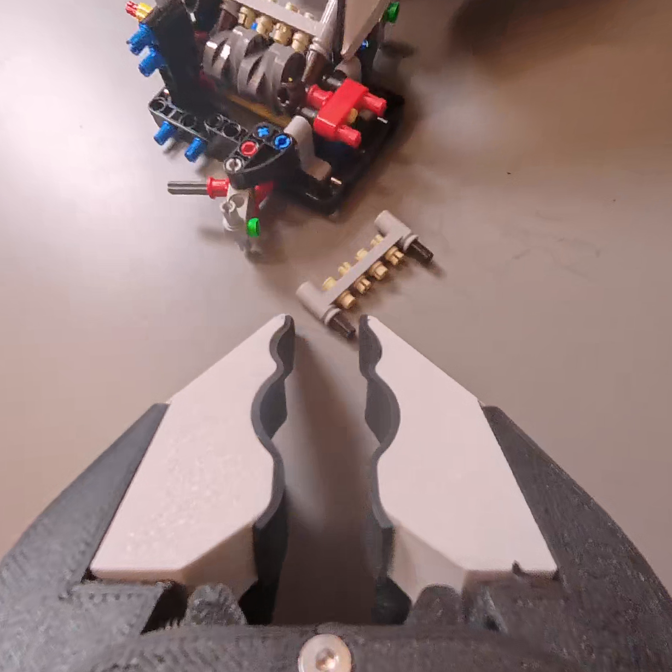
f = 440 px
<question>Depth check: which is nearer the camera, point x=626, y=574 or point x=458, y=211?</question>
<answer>point x=626, y=574</answer>
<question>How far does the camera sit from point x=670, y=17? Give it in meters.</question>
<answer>0.202 metres</answer>
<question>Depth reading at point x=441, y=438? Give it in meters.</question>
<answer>0.086 metres</answer>
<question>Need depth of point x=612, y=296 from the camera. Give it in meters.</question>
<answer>0.160 metres</answer>
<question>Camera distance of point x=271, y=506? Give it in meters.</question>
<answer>0.071 metres</answer>
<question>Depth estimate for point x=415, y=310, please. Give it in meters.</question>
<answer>0.160 metres</answer>
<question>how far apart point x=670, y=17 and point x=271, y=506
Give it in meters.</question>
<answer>0.261 metres</answer>
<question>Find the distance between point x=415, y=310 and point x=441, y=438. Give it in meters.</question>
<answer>0.079 metres</answer>
